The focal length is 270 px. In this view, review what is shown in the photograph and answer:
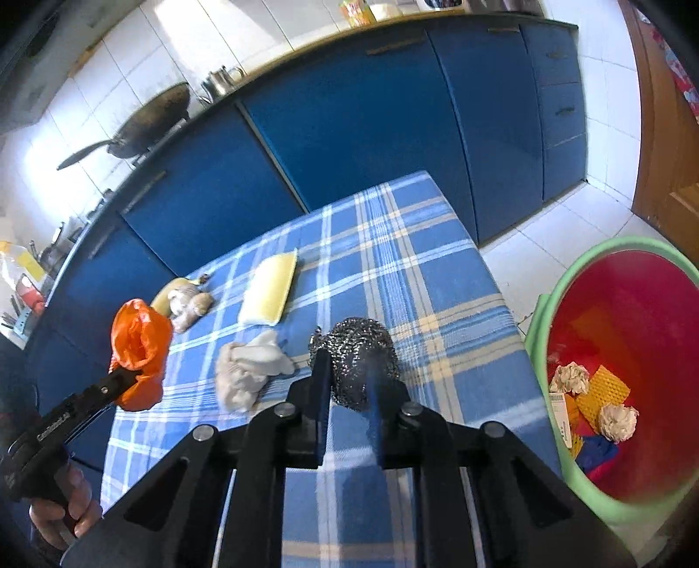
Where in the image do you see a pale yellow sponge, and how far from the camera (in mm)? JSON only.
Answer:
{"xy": [271, 289], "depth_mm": 266}

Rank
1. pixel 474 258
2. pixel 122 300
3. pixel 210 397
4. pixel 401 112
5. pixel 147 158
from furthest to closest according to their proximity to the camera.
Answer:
1. pixel 122 300
2. pixel 401 112
3. pixel 147 158
4. pixel 210 397
5. pixel 474 258

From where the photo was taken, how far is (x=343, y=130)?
1.681 ft

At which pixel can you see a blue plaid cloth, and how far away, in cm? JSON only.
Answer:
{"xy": [420, 280], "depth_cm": 21.8}

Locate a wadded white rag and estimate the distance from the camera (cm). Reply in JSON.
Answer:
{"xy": [249, 372], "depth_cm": 19.2}

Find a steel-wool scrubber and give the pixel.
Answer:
(363, 354)

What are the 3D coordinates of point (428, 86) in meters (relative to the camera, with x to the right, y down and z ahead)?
(0.191, -0.481, 0.482)

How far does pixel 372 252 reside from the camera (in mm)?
264

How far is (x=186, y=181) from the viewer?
1.556 ft

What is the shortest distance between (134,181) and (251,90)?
0.325 metres

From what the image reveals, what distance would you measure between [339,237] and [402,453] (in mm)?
269

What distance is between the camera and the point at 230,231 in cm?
58.4

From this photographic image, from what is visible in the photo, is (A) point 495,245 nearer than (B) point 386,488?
No

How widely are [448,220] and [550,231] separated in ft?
2.890

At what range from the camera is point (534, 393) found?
0.123 meters

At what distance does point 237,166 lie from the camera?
49.7cm

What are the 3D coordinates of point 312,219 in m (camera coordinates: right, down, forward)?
(-0.050, -0.099, 0.368)

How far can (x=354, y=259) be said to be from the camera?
269 mm

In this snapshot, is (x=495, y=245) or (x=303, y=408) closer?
(x=303, y=408)

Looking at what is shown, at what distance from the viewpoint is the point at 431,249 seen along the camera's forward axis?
0.234 m

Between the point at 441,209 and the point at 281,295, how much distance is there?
0.622 feet
